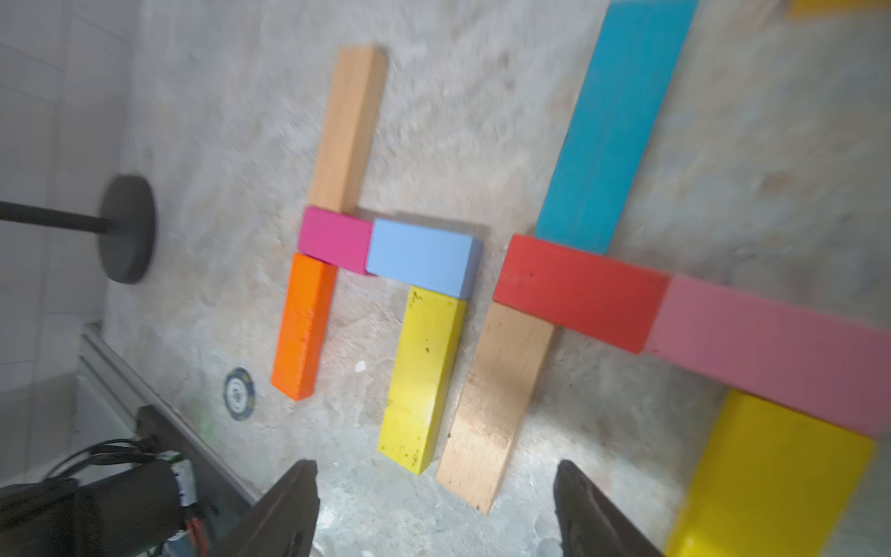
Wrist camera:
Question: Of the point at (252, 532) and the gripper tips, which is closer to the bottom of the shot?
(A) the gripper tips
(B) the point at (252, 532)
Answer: B

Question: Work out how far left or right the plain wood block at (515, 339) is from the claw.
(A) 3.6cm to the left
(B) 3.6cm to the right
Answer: B

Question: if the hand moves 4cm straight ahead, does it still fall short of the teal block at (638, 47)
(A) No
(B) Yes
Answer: B

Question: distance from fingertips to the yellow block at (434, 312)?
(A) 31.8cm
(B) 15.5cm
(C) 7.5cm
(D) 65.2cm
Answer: C

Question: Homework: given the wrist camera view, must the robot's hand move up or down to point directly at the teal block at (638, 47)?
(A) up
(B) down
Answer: A

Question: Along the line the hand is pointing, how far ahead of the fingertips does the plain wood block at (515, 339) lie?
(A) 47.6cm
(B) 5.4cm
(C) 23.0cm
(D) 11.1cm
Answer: B

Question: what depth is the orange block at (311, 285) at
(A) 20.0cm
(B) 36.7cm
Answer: A

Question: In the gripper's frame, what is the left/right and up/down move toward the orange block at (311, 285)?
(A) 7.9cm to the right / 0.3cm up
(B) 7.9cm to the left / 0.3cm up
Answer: B

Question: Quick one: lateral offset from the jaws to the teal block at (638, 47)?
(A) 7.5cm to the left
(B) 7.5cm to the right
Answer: B

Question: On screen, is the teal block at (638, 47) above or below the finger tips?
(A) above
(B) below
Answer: A

